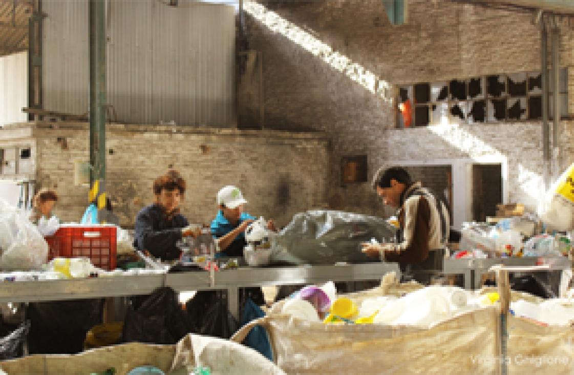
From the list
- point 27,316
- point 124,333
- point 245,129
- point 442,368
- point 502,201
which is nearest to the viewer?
point 442,368

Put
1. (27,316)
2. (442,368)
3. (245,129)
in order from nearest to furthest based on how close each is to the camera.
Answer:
(442,368) < (27,316) < (245,129)

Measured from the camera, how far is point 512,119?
11.5 metres

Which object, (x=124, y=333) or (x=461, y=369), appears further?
(x=124, y=333)

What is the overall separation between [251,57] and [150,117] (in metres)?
3.45

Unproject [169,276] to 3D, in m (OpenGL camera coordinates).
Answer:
(-0.71, -0.54, -3.22)

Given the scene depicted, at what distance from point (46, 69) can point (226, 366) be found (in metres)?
12.8

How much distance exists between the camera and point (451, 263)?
4086mm

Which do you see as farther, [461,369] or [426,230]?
[426,230]

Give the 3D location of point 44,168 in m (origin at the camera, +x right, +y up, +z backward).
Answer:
(-5.24, 0.42, -11.41)

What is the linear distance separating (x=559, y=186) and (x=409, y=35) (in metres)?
10.2

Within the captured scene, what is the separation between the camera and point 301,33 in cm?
1512

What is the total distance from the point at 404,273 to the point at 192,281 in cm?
144

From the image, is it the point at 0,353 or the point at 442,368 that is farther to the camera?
the point at 0,353

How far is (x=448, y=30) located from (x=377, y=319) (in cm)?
1132

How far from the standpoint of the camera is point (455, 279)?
6457mm

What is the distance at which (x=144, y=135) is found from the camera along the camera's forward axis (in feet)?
41.0

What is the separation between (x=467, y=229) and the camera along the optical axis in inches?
225

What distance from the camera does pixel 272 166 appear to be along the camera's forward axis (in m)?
13.9

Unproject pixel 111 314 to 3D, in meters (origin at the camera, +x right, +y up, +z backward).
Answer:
(-1.36, -0.98, -4.08)

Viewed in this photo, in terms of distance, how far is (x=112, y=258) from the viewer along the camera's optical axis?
367cm

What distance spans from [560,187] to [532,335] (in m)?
1.57

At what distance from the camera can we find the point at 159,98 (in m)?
14.4
